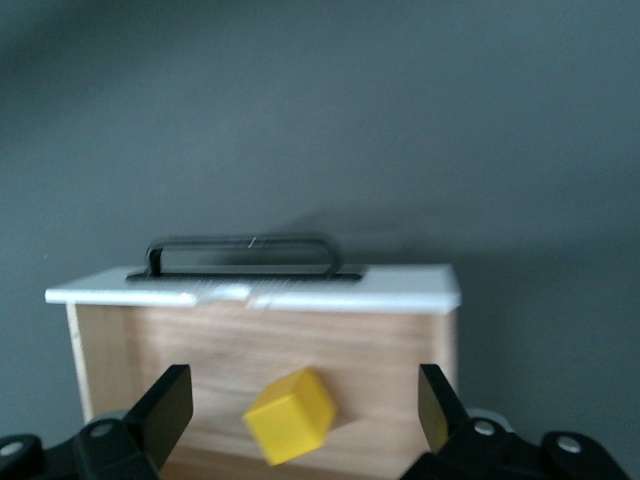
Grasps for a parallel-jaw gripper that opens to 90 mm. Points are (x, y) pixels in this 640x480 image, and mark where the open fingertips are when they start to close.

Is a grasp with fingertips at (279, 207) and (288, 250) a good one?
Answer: No

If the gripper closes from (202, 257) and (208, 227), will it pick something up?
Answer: Yes

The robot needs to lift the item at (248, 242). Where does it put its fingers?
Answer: [[239, 228], [241, 256]]

